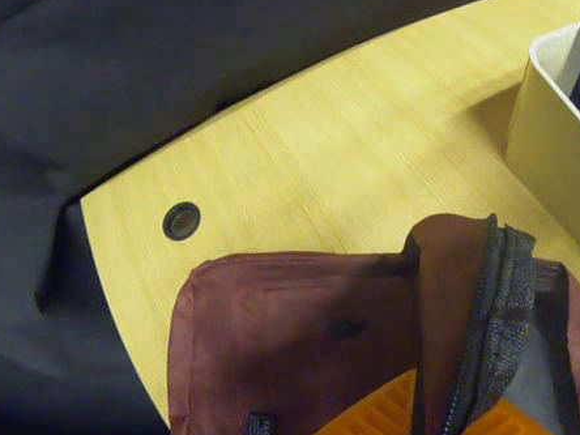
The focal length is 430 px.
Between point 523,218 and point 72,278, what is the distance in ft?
2.20

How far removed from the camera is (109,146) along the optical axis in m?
0.55

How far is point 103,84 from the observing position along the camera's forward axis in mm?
443

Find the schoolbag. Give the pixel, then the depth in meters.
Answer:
(301, 348), 0.376 meters

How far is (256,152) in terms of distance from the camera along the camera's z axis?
1.906 feet

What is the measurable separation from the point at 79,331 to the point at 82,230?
17.9 centimetres

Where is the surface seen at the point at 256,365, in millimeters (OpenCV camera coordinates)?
(-39, 156, 377)

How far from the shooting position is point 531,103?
13.92 inches

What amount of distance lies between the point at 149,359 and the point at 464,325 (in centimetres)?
45.6

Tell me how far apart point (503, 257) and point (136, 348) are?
486 millimetres

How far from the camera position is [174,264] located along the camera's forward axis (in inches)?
20.91

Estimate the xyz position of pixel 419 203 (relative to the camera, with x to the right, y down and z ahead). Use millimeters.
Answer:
(153, -19, 477)

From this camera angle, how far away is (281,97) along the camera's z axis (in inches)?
24.29

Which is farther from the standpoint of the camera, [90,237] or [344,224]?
[90,237]

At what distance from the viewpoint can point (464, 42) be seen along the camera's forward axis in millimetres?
585

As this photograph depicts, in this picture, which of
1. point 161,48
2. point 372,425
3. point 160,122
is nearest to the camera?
point 372,425

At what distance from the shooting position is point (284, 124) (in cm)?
59.0

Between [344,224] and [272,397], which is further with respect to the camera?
[344,224]
